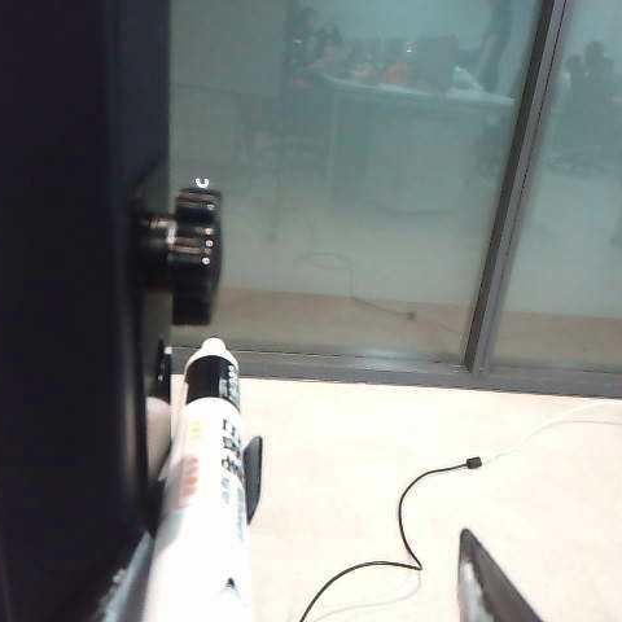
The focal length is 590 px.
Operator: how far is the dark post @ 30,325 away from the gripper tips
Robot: 5.3 cm
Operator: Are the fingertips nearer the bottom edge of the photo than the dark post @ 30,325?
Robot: yes
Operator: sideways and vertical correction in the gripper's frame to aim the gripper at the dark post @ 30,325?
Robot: left 3.7 cm, up 3.7 cm
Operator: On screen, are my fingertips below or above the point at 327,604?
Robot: above
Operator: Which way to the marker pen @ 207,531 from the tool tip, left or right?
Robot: left
